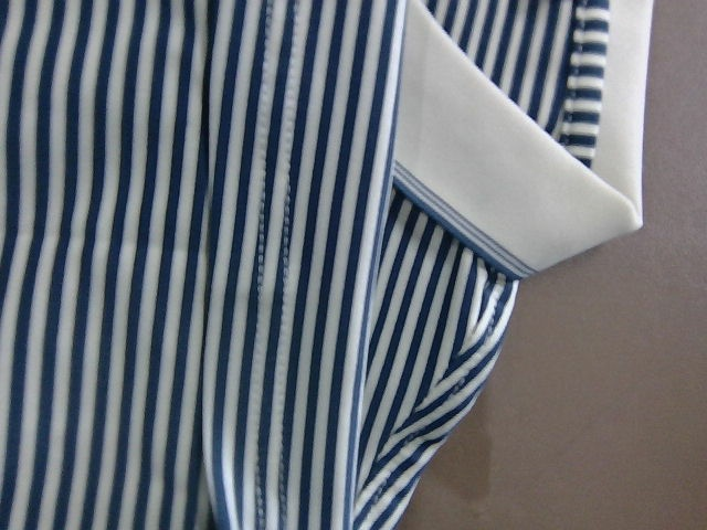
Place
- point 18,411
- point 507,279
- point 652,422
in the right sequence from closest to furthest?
point 18,411
point 507,279
point 652,422

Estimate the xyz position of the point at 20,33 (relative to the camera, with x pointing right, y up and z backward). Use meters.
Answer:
(-0.078, 0.054, -0.119)

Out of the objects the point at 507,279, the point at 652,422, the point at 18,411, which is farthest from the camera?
the point at 652,422

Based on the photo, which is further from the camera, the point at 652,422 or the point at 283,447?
the point at 652,422

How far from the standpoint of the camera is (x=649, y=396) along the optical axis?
0.574 feet

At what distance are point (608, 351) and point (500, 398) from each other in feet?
0.135

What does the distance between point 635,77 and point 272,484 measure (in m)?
0.158

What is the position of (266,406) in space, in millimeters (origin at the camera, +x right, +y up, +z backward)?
(-23, -37, -133)

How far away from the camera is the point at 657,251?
17.0 centimetres

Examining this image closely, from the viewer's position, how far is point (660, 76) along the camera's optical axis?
0.542ft

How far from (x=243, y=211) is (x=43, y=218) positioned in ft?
0.157

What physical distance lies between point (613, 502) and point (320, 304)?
0.129m

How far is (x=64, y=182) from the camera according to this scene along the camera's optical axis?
0.407 ft

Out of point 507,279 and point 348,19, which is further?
point 507,279

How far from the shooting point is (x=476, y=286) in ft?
0.476

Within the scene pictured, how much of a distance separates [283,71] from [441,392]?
97 mm

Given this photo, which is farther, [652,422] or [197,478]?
[652,422]

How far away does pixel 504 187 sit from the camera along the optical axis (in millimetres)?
144

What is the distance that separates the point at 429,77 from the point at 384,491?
0.118m

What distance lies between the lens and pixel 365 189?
0.131 m

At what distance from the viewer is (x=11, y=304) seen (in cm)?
12.2

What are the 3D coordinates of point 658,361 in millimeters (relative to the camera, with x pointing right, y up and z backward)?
(104, -34, -174)

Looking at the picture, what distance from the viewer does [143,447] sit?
0.434ft
